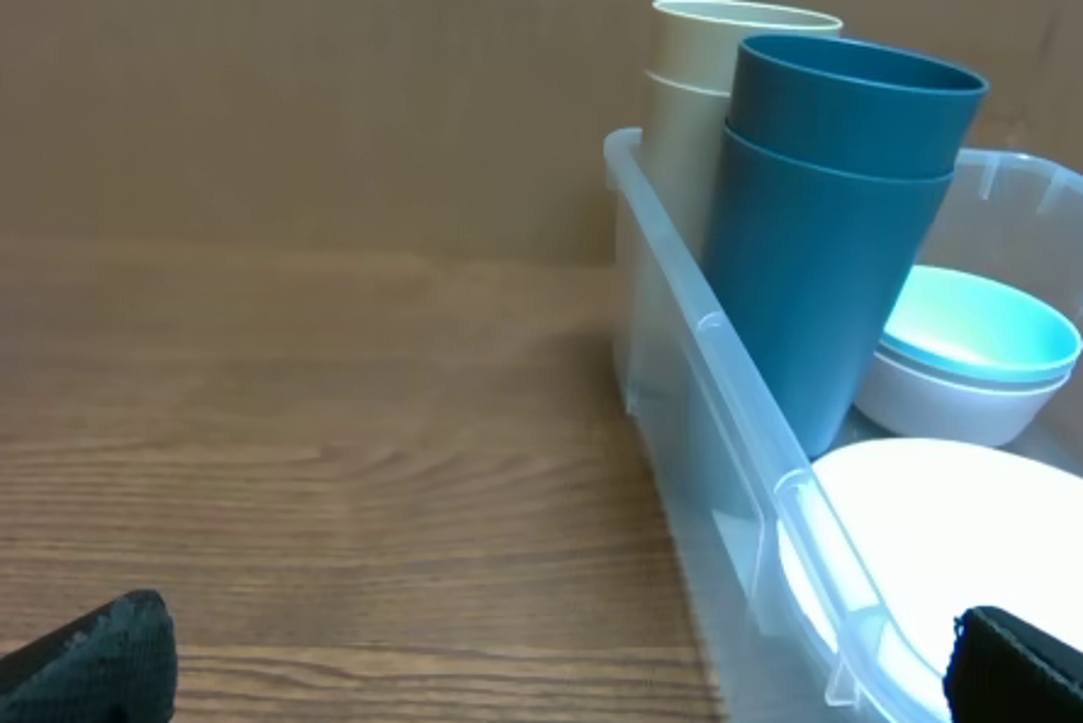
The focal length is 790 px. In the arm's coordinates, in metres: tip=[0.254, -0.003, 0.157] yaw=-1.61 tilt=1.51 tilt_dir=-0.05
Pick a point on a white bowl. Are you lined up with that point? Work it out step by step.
White bowl: pixel (918, 402)
Spot straight below the gripper: below the picture
Error right in the picture ≈ 0.193 m
Error up in the picture ≈ 0.271 m
Picture right, in the arm's axes = (cos(yaw), sin(yaw)) = (cos(-1.61), sin(-1.61)) = (-0.039, -0.999)
Picture up, in the arm's axes = (-sin(yaw), cos(yaw)) = (0.999, -0.039)
Move = error right * picture right + error up * picture up = 0.193 * (-0.039, -0.999) + 0.271 * (0.999, -0.039) = (0.263, -0.203) m
Goal = tip + move = (0.254, -0.003) + (0.263, -0.203) = (0.517, -0.206) m
Length of the move = sqrt(0.263^2 + (-0.203)^2) = 0.332 m
Lined up (within 0.02 m)? 0.332 >= 0.02, so no
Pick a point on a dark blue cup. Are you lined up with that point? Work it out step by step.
Dark blue cup: pixel (853, 105)
Spot straight below the gripper: below the picture
Error right in the picture ≈ 0.091 m
Error up in the picture ≈ 0.198 m
Picture right, in the arm's axes = (cos(yaw), sin(yaw)) = (cos(-1.61), sin(-1.61)) = (-0.039, -0.999)
Picture up, in the arm's axes = (-sin(yaw), cos(yaw)) = (0.999, -0.039)
Move = error right * picture right + error up * picture up = 0.091 * (-0.039, -0.999) + 0.198 * (0.999, -0.039) = (0.194, -0.099) m
Goal = tip + move = (0.254, -0.003) + (0.194, -0.099) = (0.448, -0.102) m
Length of the move = sqrt(0.194^2 + (-0.099)^2) = 0.218 m
Lined up (within 0.02 m)? 0.218 >= 0.02, so no
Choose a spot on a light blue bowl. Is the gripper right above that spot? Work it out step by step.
Light blue bowl: pixel (972, 327)
Spot straight below the gripper: below the picture
Error right in the picture ≈ 0.243 m
Error up in the picture ≈ 0.331 m
Picture right, in the arm's axes = (cos(yaw), sin(yaw)) = (cos(-1.61), sin(-1.61)) = (-0.039, -0.999)
Picture up, in the arm's axes = (-sin(yaw), cos(yaw)) = (0.999, -0.039)
Move = error right * picture right + error up * picture up = 0.243 * (-0.039, -0.999) + 0.331 * (0.999, -0.039) = (0.321, -0.256) m
Goal = tip + move = (0.254, -0.003) + (0.321, -0.256) = (0.575, -0.259) m
Length of the move = sqrt(0.321^2 + (-0.256)^2) = 0.411 m
Lined up (within 0.02 m)? 0.411 >= 0.02, so no
